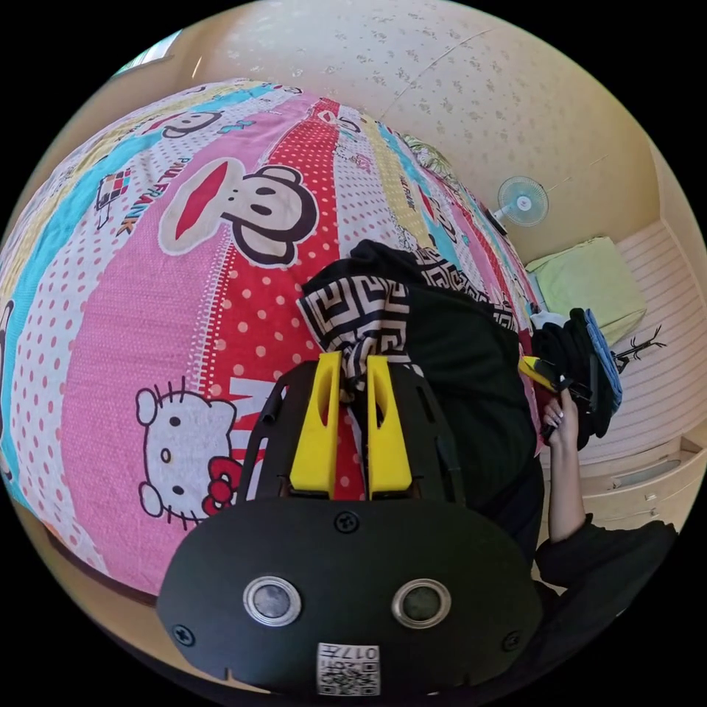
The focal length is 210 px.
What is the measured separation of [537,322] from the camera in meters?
0.641

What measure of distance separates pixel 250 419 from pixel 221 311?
0.078 meters

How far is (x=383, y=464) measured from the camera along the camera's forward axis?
0.067m

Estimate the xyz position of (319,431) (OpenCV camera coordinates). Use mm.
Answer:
(-15, 28, 78)

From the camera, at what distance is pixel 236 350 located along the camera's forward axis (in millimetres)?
124

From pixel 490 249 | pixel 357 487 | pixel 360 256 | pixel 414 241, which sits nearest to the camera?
pixel 357 487

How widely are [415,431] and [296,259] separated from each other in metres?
0.175

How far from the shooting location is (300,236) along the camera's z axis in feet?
0.613

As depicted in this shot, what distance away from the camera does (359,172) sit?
1.021ft

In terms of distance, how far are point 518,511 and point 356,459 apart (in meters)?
0.574

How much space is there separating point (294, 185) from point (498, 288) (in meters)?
0.611

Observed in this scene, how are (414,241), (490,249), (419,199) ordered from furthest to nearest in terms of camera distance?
(490,249) → (419,199) → (414,241)

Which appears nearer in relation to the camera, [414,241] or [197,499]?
[197,499]

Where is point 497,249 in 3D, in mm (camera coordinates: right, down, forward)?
(656, -520, 765)

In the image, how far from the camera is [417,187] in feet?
1.490

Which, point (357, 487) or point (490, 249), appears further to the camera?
point (490, 249)

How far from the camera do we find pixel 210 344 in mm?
116

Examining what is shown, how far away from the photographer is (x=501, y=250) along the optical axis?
0.830m

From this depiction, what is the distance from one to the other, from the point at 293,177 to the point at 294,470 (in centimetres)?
33.5

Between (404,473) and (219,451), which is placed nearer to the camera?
(404,473)

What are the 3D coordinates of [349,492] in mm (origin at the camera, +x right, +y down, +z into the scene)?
(-6, 96, 133)

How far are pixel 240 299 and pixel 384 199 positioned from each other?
33.7 centimetres

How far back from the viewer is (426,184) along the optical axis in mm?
522
